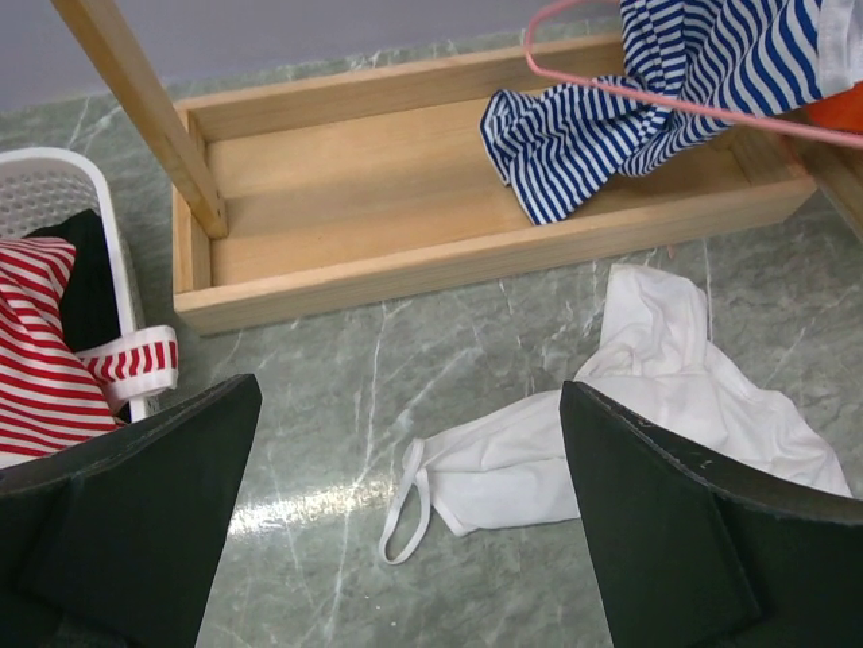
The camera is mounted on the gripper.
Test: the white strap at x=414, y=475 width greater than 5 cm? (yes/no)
No
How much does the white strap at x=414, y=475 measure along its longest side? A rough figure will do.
~8 cm
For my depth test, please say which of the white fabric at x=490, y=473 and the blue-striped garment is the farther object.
The white fabric
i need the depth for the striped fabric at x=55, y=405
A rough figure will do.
~31 cm
